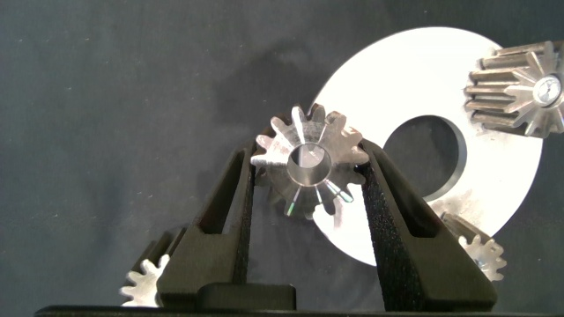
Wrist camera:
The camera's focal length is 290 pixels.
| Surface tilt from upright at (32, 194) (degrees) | 90 |
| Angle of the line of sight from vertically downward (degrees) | 14 |
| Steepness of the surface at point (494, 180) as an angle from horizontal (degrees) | 2 |
